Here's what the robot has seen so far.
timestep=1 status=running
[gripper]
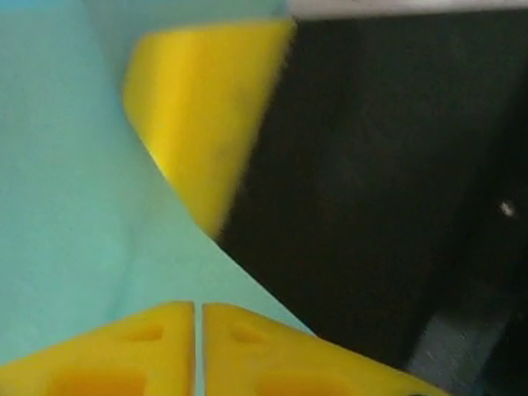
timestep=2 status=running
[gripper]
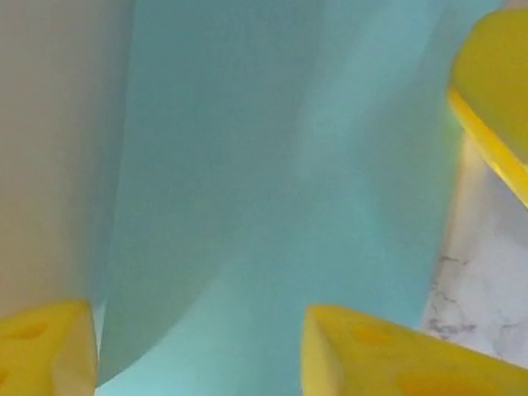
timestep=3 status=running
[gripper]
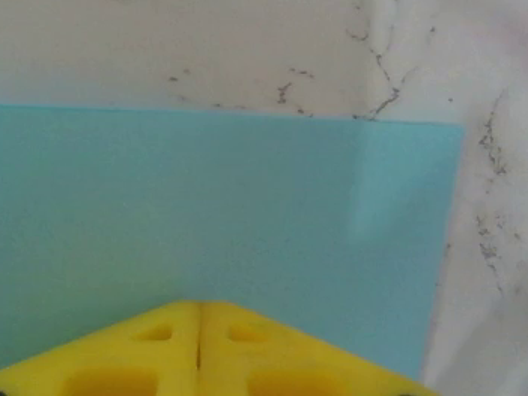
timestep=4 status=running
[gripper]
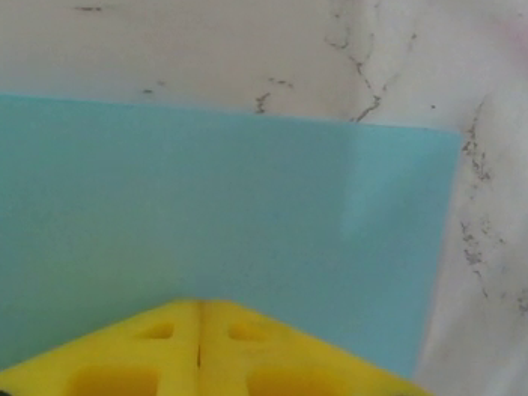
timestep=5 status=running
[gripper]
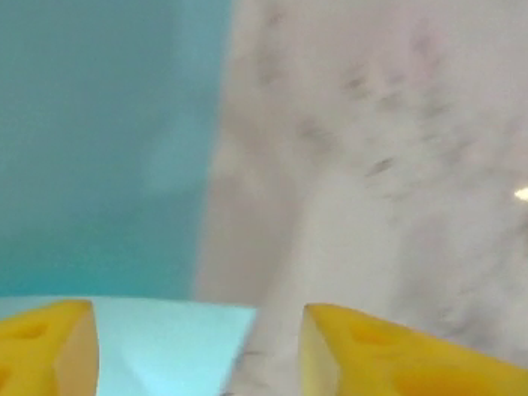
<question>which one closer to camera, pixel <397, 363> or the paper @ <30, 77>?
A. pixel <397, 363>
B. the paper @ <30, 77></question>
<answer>A. pixel <397, 363></answer>
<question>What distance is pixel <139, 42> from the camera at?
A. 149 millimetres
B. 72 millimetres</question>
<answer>A. 149 millimetres</answer>
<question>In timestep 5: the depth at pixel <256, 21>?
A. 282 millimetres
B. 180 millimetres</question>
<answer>B. 180 millimetres</answer>
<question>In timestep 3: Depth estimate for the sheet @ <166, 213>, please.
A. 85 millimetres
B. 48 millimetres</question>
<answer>A. 85 millimetres</answer>
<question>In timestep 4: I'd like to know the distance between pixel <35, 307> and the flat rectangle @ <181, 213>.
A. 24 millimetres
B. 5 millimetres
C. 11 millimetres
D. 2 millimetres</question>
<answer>A. 24 millimetres</answer>
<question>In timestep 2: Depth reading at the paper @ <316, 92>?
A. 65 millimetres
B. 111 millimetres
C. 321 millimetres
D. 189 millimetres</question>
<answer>B. 111 millimetres</answer>
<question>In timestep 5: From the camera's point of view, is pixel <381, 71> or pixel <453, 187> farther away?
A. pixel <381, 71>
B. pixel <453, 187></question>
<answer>B. pixel <453, 187></answer>
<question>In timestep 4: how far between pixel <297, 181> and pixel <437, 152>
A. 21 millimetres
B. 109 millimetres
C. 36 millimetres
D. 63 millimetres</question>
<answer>C. 36 millimetres</answer>
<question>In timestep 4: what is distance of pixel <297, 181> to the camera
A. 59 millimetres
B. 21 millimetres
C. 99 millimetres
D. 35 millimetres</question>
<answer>C. 99 millimetres</answer>
